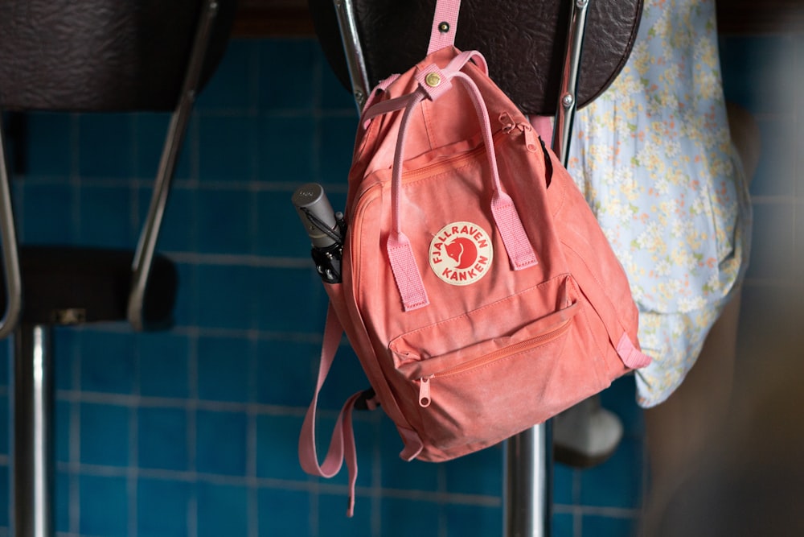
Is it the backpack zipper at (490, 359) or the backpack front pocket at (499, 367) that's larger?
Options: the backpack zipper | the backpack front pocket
the backpack front pocket
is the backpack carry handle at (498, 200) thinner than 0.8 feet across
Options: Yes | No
Yes
